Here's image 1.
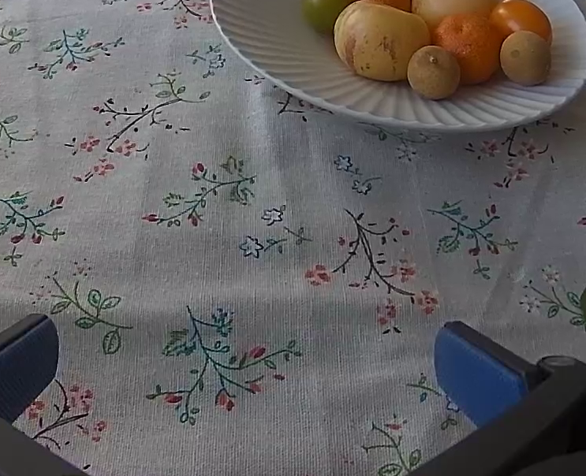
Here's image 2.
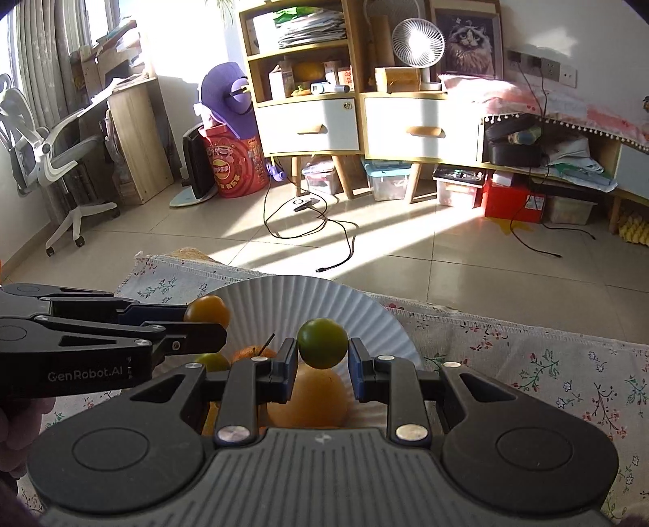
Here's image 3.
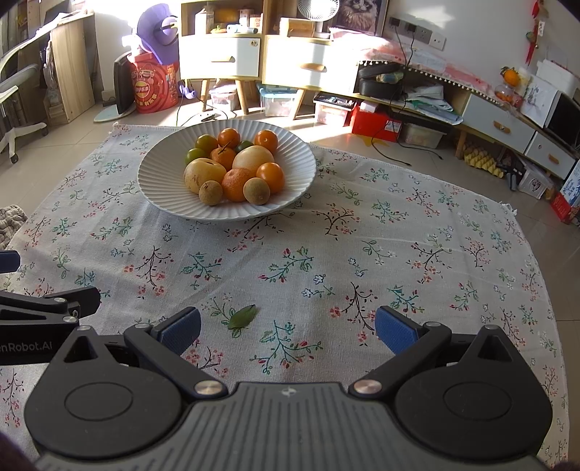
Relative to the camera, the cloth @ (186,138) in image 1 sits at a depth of 27 cm.
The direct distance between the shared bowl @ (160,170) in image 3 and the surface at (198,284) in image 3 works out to 16 cm.
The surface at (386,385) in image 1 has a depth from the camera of 21 cm.
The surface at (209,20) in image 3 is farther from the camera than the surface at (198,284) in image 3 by 58 cm.
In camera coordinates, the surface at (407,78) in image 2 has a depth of 76 cm.
